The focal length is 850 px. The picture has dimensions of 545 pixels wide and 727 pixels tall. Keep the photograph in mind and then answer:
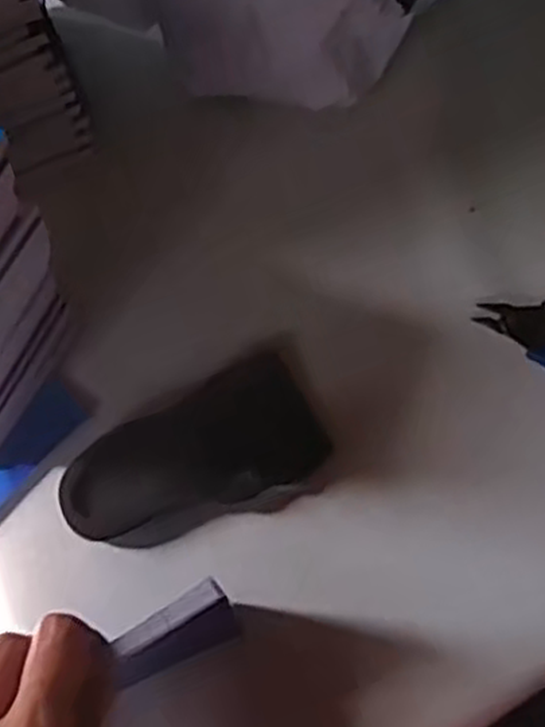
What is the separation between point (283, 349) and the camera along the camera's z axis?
42.1cm

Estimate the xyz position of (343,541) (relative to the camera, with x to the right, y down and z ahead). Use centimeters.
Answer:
(3.1, 7.7, 38.7)

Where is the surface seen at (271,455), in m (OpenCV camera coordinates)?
(-0.001, 0.041, 0.400)

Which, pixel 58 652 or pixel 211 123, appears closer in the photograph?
pixel 58 652

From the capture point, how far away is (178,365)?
425 mm

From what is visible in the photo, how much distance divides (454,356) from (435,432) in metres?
0.040

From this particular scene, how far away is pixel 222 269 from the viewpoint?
0.451 metres

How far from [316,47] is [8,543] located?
0.953 ft

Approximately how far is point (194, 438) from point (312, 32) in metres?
0.215

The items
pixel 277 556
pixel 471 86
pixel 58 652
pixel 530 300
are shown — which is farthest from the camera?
pixel 471 86

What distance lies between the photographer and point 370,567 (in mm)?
381

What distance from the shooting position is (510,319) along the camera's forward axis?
0.421 metres

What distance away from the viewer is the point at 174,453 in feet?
1.297

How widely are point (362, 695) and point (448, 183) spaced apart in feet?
0.843

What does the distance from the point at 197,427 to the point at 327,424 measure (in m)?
0.062

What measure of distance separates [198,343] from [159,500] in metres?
0.083

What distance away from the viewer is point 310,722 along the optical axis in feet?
1.155

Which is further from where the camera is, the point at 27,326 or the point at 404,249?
the point at 404,249

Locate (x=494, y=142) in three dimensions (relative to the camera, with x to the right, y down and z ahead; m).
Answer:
(0.122, -0.123, 0.462)

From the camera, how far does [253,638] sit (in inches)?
14.41

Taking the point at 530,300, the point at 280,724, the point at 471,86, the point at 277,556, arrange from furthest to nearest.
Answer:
the point at 471,86 > the point at 530,300 > the point at 277,556 > the point at 280,724

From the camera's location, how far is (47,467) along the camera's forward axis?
41.1 cm

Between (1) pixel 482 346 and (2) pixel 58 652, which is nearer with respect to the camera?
(2) pixel 58 652
